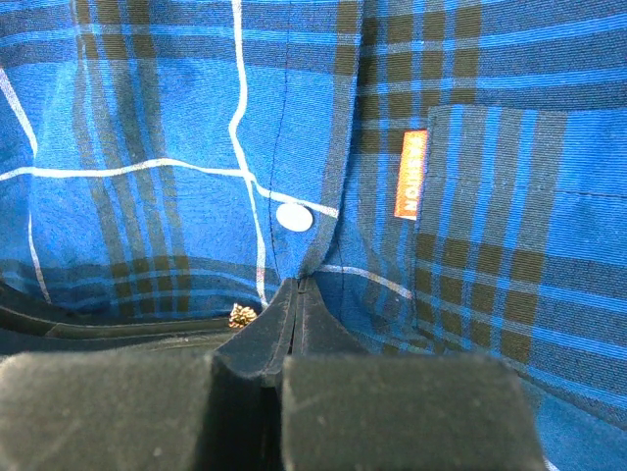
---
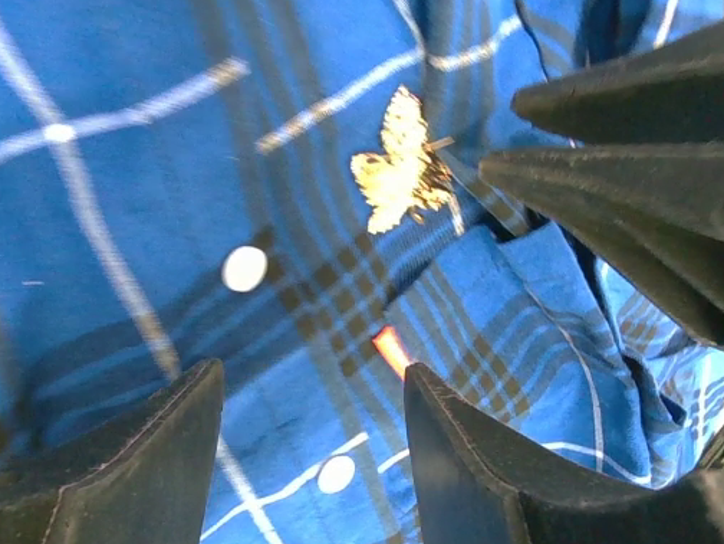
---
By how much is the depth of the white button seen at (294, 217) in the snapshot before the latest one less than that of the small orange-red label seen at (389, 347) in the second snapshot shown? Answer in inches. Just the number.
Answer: 2.4
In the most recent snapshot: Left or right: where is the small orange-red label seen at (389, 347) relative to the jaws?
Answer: right
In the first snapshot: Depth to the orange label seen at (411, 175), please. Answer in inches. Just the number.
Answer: 4.4
